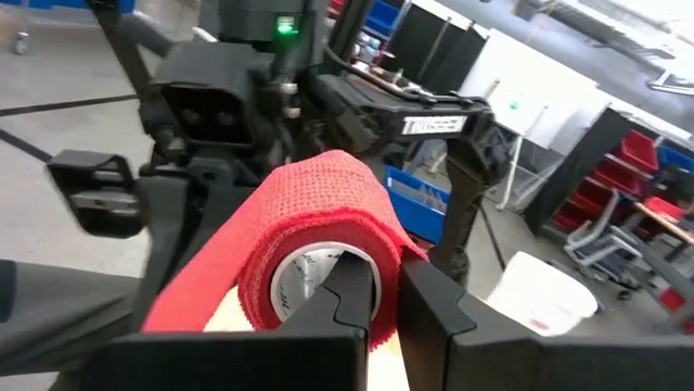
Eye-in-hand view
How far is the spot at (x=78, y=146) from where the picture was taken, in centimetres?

Approximately 206.3 cm.

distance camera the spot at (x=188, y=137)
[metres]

Approximately 0.192 m.

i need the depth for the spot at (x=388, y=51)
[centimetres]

Approximately 400.9 cm.

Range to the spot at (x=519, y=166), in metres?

Approximately 4.887 m.

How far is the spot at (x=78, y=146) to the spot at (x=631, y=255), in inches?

Approximately 176.9 in.

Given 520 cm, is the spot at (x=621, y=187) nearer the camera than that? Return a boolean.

True

